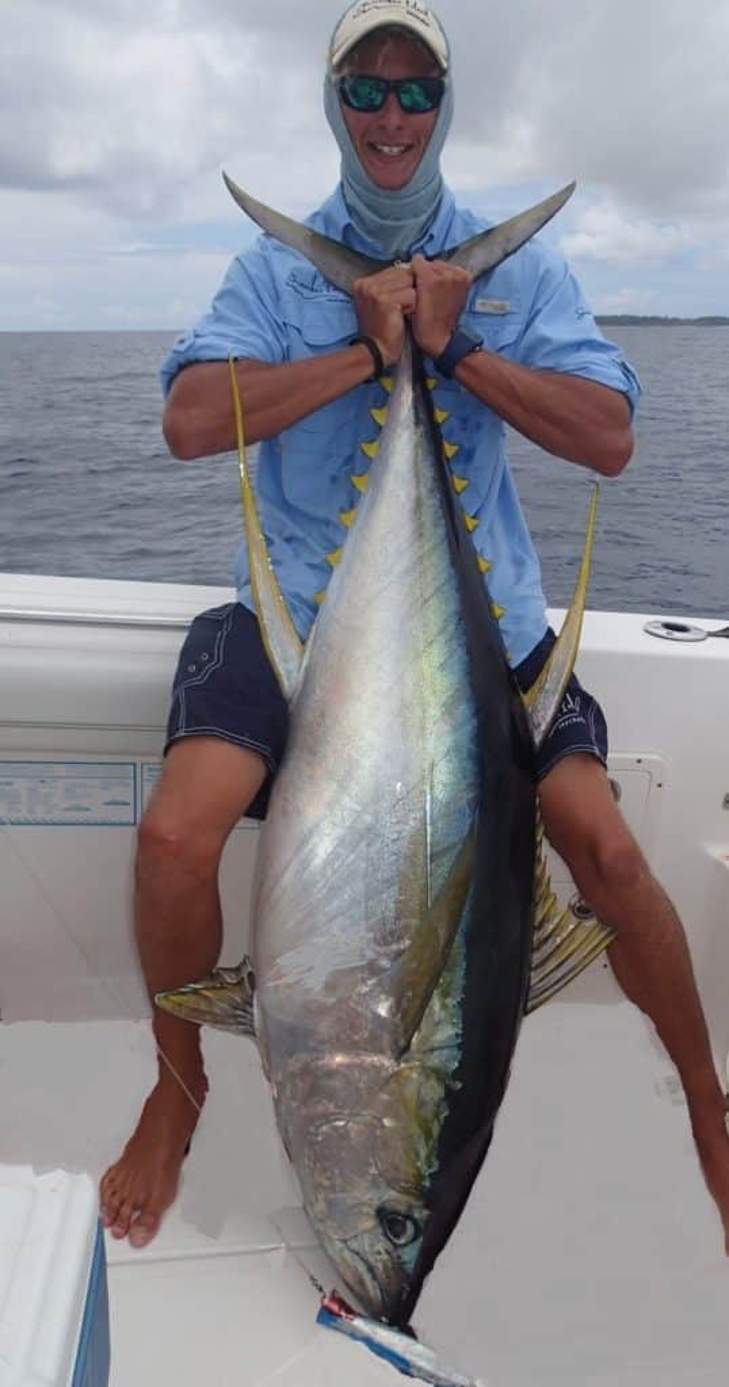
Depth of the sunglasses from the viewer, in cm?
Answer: 212 cm
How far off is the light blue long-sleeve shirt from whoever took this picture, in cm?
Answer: 231 cm
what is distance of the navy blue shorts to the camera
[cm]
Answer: 216 cm
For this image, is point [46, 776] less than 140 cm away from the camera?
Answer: no
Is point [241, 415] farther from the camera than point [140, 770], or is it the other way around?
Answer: point [140, 770]
